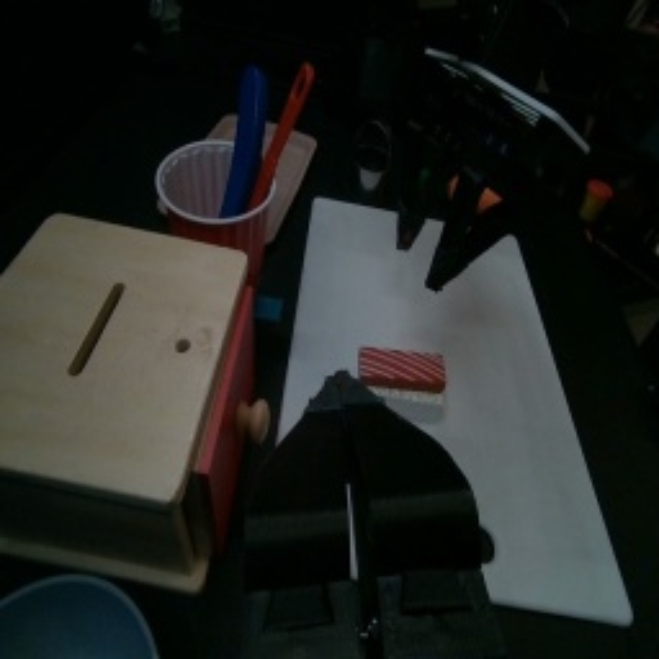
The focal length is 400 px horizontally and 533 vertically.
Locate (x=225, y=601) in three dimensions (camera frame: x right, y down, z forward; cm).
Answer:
(-1.7, 3.6, 7.0)

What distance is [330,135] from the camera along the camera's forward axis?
59.6 centimetres

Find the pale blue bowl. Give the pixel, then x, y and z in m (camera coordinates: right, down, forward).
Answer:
(68, 619), at (-0.141, 0.118, 0.219)

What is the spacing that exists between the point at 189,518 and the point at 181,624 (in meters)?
0.062

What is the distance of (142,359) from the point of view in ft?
0.726

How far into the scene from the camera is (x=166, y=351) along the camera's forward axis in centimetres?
22.7

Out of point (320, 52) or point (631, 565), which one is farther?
point (320, 52)

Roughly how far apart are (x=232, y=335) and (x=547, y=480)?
0.279m

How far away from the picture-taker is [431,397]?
1.145ft

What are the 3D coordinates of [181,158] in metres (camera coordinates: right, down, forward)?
(-0.126, -0.117, 0.357)

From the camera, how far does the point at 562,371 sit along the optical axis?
1.336 feet

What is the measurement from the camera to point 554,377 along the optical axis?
1.318 feet

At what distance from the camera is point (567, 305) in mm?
463

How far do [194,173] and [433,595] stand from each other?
362mm

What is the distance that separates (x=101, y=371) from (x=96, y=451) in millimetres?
37

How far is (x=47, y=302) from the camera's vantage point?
0.762 ft

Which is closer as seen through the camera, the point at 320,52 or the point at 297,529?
the point at 297,529
